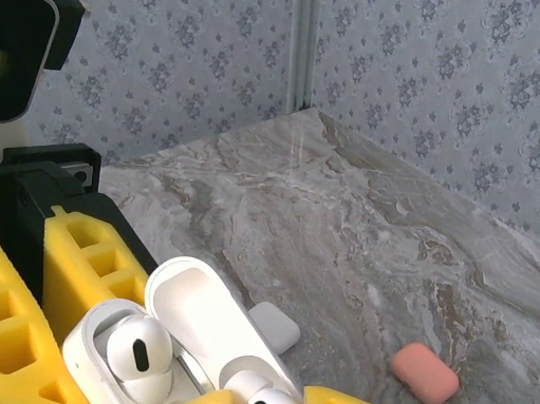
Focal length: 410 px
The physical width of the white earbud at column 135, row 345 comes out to 0.6 in.
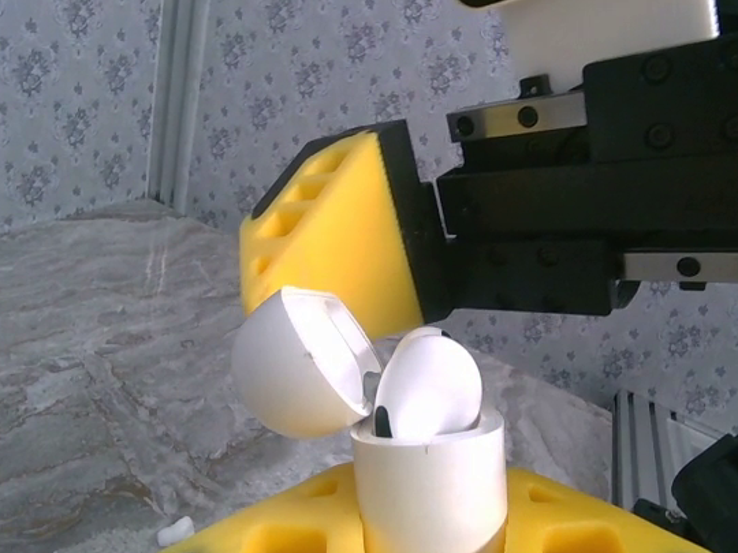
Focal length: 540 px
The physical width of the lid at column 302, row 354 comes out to 0.9 in.
